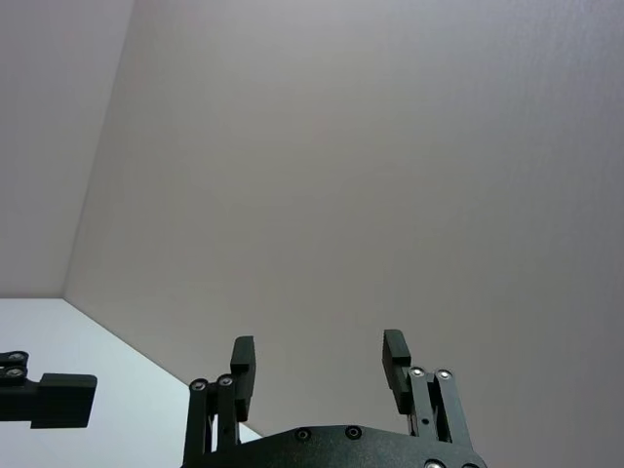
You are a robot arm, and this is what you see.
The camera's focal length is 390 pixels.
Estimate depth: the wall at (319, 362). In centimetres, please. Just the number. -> 42.4
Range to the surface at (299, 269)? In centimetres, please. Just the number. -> 45.1
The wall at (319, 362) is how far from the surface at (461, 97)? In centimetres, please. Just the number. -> 31.2
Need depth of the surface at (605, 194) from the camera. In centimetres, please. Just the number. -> 30.2
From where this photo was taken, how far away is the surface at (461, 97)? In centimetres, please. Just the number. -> 37.3
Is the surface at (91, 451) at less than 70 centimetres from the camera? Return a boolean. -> true
